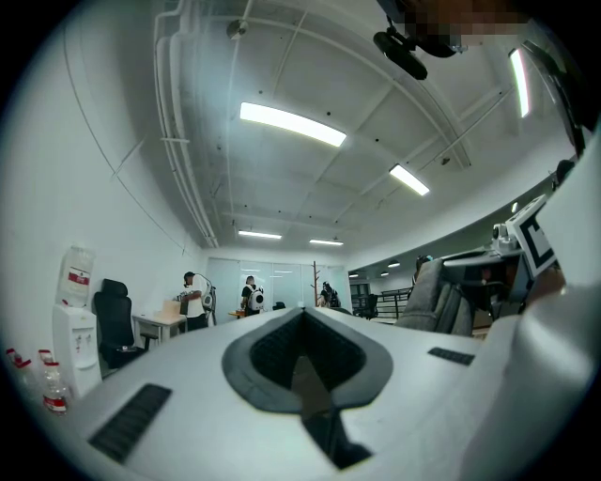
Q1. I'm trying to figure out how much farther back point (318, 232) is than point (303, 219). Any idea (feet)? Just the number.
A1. 2.7

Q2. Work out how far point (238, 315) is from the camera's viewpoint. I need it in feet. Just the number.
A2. 9.8

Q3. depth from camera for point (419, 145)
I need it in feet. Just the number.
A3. 6.6

